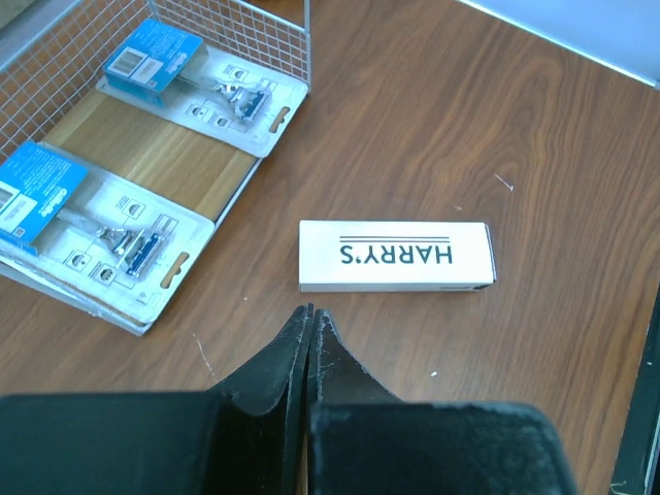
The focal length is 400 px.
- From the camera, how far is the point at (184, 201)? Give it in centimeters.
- It's about 36.9 cm away.
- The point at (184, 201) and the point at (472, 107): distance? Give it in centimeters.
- Roughly 32.7 cm in a straight line.
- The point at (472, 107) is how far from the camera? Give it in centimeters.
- It's about 45.1 cm away.
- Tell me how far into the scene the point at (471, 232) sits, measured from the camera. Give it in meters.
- Roughly 0.353 m.
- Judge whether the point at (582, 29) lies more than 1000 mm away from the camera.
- No.
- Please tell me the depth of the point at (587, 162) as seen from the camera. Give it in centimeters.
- About 43.5 cm from the camera.
